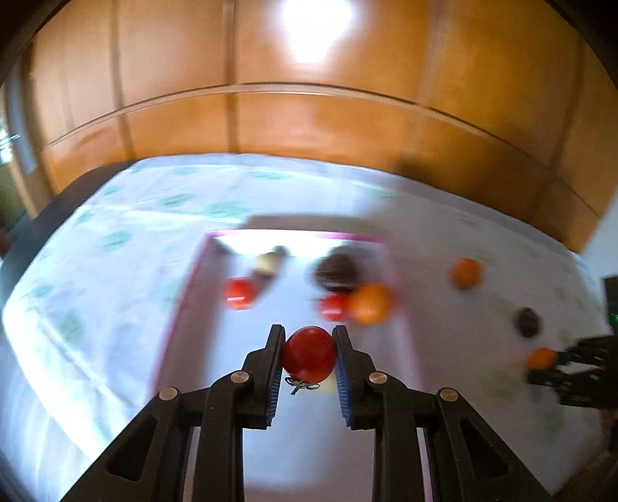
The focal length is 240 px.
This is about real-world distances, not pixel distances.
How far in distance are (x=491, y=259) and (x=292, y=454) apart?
0.375 m

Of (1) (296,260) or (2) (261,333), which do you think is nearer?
(2) (261,333)

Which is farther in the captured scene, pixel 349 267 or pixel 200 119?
pixel 200 119

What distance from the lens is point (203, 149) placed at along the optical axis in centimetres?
48.2

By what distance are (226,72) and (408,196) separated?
0.443 meters

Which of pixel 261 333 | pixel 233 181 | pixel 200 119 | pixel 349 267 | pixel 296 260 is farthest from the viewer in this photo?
pixel 200 119

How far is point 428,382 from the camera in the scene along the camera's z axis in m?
0.168

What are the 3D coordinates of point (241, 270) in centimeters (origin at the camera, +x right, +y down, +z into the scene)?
(-6.7, 0.1, 23.6)

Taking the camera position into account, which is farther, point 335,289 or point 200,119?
point 200,119

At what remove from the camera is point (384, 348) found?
188 millimetres

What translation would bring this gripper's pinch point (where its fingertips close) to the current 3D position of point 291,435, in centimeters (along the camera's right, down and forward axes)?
(-1.1, 8.2, 0.6)

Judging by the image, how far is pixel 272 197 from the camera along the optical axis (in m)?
0.335

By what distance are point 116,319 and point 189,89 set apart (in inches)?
19.45

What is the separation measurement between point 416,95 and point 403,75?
0.047 m

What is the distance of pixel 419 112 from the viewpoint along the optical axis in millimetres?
346

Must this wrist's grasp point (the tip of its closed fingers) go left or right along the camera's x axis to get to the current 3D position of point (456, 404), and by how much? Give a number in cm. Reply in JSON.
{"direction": "right", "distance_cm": 4.9}

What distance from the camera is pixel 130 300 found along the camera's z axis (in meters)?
0.202

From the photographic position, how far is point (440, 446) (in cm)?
4.7

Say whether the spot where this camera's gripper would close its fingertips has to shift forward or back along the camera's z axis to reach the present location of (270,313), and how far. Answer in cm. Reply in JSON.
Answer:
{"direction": "forward", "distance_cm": 7.4}

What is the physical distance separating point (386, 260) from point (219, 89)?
18.87 inches

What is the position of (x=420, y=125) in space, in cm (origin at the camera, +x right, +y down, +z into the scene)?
(22.1, -28.1, 36.3)

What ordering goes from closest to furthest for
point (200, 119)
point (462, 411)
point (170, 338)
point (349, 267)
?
point (462, 411) < point (170, 338) < point (349, 267) < point (200, 119)

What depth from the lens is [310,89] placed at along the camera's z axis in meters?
0.357

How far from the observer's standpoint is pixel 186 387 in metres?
0.150

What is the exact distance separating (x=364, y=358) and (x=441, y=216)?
1.171ft

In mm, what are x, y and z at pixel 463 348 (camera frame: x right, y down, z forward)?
(158, 80, 192)

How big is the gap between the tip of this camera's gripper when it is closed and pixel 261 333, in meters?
0.074
